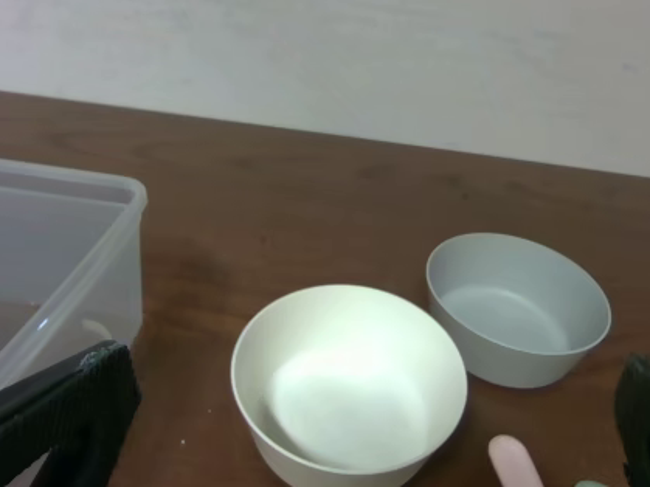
I need to line up with the container at (8, 264). How far sideways (cm)? Roughly is fine. Use signs: + is left. Answer: 22
Determine if the end effector, advanced 8.8 cm along its pointing direction, would still be short of the container at (8, 264). Answer: Yes.
my fingertips and the white bowl at (518, 303), less than 60 cm apart? Answer: Yes.
